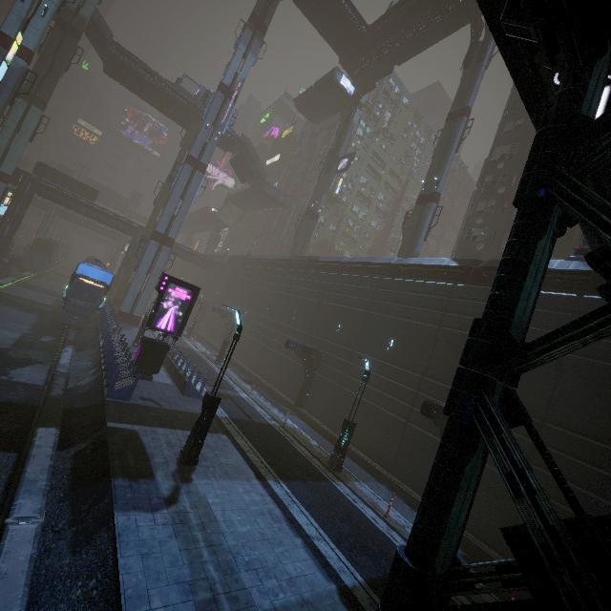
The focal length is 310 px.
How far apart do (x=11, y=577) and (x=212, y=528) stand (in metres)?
3.99

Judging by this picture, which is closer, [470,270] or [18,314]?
[470,270]

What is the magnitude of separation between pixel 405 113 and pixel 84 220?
240 feet

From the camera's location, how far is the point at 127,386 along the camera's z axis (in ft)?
45.1

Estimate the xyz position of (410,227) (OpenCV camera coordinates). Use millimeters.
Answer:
(9902, -7370, 28938)

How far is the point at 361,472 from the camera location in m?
16.2

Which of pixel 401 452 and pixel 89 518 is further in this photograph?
pixel 401 452

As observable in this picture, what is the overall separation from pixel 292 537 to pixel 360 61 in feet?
161

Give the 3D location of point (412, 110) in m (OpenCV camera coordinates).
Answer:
(23.60, -42.90, 67.12)

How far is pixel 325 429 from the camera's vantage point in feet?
71.0

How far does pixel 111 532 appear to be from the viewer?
23.2 feet

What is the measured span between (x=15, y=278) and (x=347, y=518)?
145 ft

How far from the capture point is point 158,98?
41.8 meters

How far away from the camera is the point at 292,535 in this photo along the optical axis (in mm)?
9148

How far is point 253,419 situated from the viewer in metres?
17.9

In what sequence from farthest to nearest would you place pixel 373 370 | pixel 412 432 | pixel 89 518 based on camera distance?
pixel 373 370, pixel 412 432, pixel 89 518

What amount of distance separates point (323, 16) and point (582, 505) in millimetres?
48951

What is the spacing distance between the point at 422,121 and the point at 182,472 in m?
81.7

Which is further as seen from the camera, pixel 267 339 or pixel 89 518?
pixel 267 339

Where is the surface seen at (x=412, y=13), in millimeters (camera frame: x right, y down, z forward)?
(11327, -30759, 32219)

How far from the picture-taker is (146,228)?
40.7m

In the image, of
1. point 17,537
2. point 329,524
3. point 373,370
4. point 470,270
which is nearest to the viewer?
point 17,537

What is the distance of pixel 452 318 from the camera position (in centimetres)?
1808
